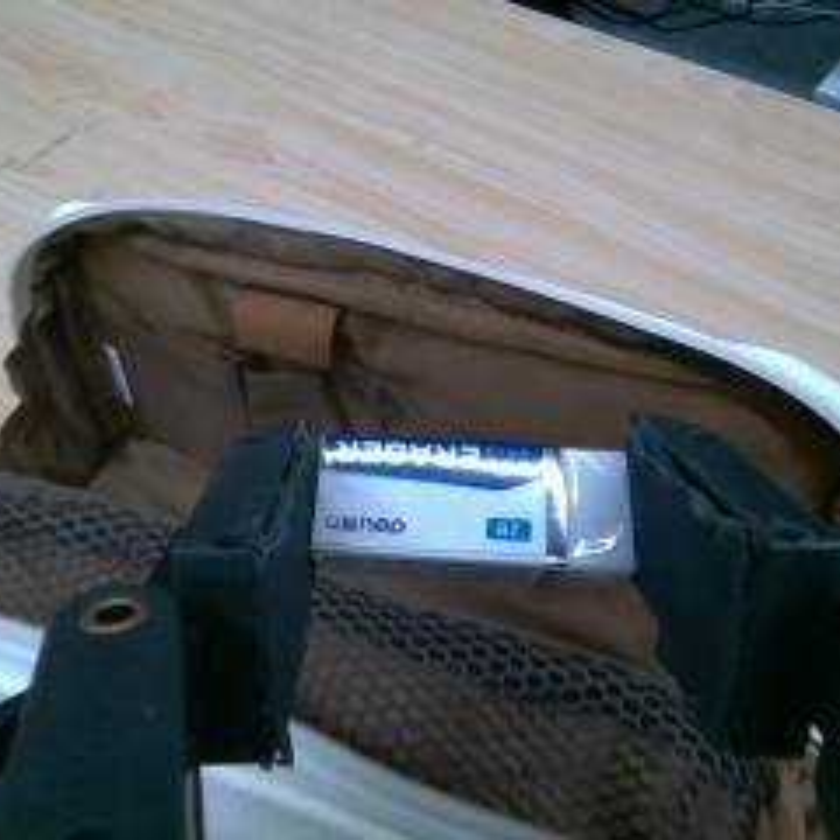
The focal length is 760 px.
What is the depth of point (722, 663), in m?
0.074
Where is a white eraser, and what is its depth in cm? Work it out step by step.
Location: (453, 502)
Endpoints: (473, 564), (480, 442)
Apparent size = √((480 − 473)² + (564 − 442)²) = 122 px
Actual size ≈ 1.6 cm
Distance from the camera = focal length × actual size ÷ apparent size = 760 × 1.6 ÷ 122 = 10.0 cm
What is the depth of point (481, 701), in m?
0.150
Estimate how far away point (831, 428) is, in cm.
14.9
